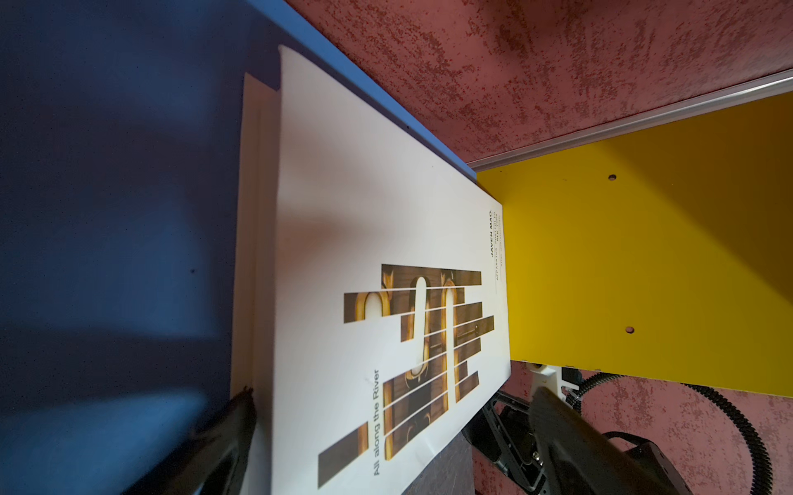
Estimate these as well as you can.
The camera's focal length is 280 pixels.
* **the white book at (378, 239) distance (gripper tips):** 6.2 cm
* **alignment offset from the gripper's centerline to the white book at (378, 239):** left by 0.7 cm; up by 3.3 cm
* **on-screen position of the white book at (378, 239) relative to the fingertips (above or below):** above
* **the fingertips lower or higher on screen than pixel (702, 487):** higher
